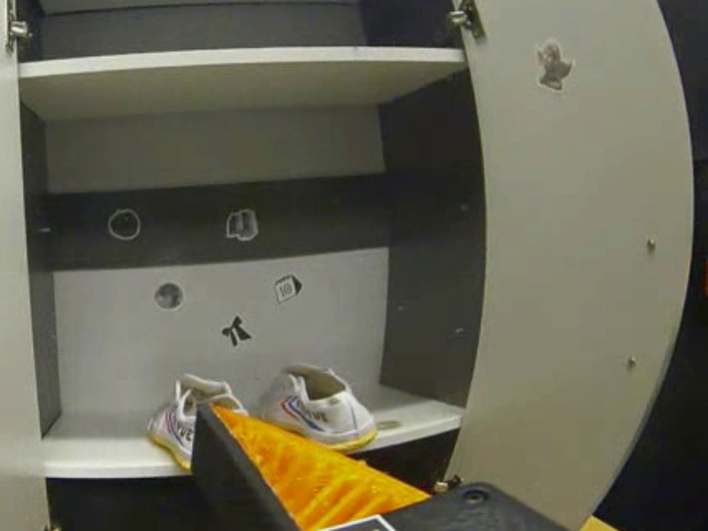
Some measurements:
Input: distance camera the grey shoe cabinet @ (232, 78)
A) 497 mm B) 274 mm
Output: A) 497 mm
Input: distance camera the spot at (150, 27)
A) 2287 mm B) 304 mm C) 595 mm D) 1167 mm
Output: C) 595 mm
Input: distance camera the spot at (418, 478)
A) 326 mm B) 650 mm C) 164 mm D) 1295 mm
Output: B) 650 mm
Input: distance camera the spot at (224, 472)
A) 56 mm B) 86 mm C) 131 mm
Output: C) 131 mm
Input: distance camera the spot at (7, 410)
A) 315 mm B) 2604 mm C) 637 mm D) 1288 mm
Output: A) 315 mm
Input: distance camera the spot at (329, 98)
A) 458 mm B) 984 mm C) 672 mm D) 313 mm
Output: C) 672 mm
